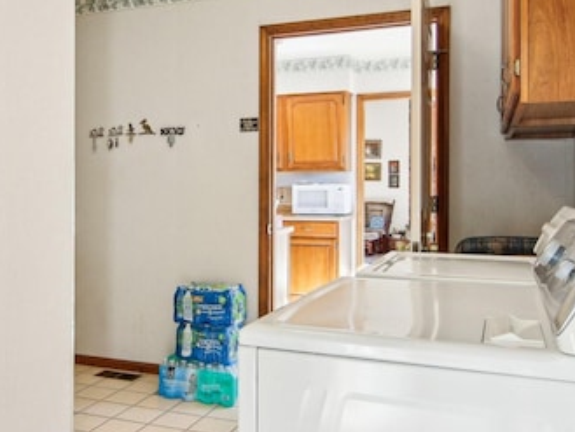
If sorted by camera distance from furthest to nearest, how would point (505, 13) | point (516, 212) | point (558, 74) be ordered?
point (516, 212) → point (505, 13) → point (558, 74)

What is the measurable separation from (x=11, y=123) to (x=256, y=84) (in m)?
1.67

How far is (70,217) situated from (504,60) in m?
1.90

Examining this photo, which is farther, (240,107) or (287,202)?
(287,202)

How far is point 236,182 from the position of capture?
3620mm

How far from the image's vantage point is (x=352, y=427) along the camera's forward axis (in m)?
0.95

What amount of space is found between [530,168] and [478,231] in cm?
40

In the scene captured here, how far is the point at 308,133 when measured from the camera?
6447 mm

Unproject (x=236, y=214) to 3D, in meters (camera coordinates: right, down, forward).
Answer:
(-0.31, -0.01, 3.63)

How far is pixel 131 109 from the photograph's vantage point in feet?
12.5

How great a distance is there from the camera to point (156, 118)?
375 cm

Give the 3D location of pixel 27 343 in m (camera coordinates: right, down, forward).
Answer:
(-1.05, 0.51, 2.34)

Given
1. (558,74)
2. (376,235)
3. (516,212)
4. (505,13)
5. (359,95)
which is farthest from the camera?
(376,235)

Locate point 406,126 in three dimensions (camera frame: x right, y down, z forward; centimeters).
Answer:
(157, -122, 829)

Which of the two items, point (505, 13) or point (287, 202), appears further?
point (287, 202)

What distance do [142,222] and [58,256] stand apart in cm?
130

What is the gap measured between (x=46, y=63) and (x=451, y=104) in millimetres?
2050

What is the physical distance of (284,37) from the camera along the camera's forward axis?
3.57 meters

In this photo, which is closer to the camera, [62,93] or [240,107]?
[62,93]

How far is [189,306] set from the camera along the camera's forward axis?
350cm

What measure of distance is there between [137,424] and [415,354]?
2.45 m

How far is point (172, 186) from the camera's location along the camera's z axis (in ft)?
12.3

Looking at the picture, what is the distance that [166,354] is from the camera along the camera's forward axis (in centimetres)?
375
